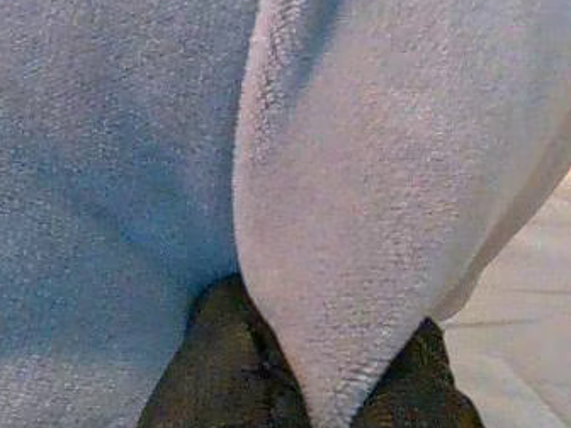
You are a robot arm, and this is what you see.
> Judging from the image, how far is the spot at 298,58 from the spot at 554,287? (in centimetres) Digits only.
26.2
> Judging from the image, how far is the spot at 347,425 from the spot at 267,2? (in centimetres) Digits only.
4.5
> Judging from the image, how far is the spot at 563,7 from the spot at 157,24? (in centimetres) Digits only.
4.5
